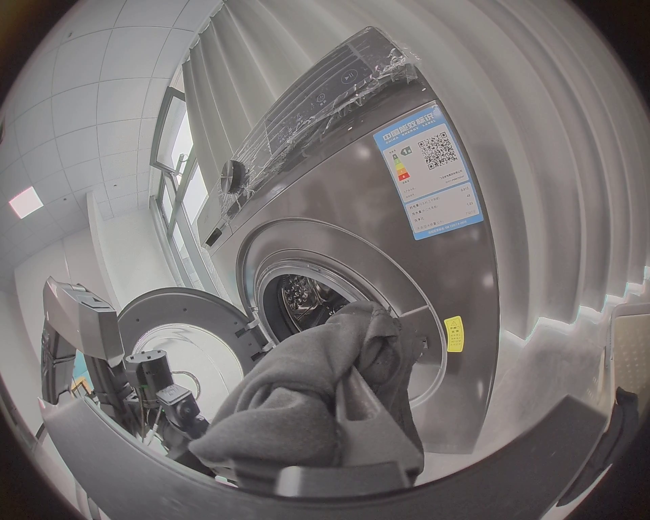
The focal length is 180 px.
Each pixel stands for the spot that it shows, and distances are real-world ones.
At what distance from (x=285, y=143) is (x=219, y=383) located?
1.727ft

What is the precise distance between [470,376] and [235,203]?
0.45m

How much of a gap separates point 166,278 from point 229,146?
10.782 feet

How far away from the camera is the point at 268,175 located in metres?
0.22

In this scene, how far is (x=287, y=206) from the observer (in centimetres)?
22.9

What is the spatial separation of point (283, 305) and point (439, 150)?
44.9 centimetres

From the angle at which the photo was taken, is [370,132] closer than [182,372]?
Yes

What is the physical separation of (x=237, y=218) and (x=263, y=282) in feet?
0.43

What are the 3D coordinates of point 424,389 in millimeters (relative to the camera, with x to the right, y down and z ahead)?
(161, 210, 223)

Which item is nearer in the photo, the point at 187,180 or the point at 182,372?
the point at 182,372

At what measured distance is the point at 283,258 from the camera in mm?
289

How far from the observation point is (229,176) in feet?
0.84

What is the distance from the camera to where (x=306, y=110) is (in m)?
0.16

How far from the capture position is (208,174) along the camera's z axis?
1001 mm

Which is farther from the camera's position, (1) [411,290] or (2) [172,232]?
(2) [172,232]

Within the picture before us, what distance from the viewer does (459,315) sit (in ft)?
0.51

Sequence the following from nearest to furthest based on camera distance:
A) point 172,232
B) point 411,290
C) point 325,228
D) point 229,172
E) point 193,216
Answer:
point 411,290, point 325,228, point 229,172, point 193,216, point 172,232

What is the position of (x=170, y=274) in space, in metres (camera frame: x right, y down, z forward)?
(-3.023, 0.285, 2.734)

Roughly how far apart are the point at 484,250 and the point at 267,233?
0.29 metres

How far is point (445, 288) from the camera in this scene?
0.16 meters

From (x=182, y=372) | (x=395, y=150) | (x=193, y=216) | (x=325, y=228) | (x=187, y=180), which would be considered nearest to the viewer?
(x=395, y=150)

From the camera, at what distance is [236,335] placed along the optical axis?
390 millimetres

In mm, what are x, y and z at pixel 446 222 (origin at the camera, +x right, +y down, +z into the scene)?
(109, -34, 138)
